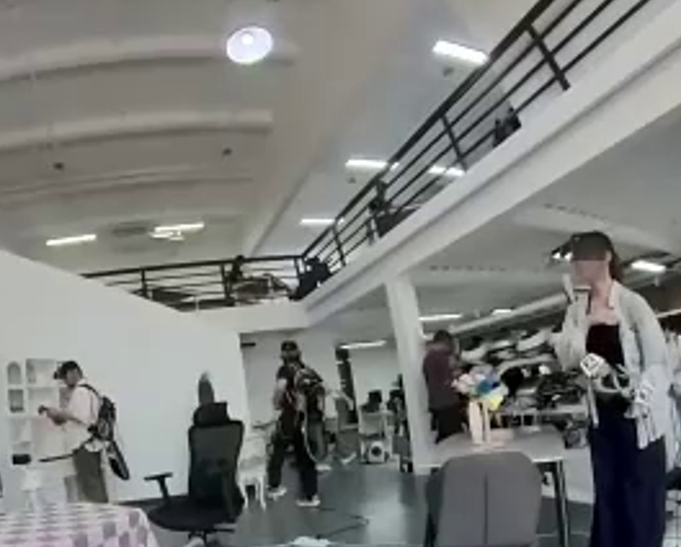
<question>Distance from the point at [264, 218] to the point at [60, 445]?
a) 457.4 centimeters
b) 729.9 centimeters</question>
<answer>a)</answer>
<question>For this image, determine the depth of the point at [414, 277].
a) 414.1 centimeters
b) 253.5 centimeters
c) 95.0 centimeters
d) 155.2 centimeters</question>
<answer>a)</answer>
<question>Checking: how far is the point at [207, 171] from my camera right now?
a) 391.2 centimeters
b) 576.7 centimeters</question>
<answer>b)</answer>
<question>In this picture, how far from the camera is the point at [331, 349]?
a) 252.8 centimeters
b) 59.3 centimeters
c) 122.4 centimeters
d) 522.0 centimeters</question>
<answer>d)</answer>
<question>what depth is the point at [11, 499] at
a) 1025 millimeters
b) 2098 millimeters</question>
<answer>b)</answer>
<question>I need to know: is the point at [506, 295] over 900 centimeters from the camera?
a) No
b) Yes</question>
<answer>a)</answer>
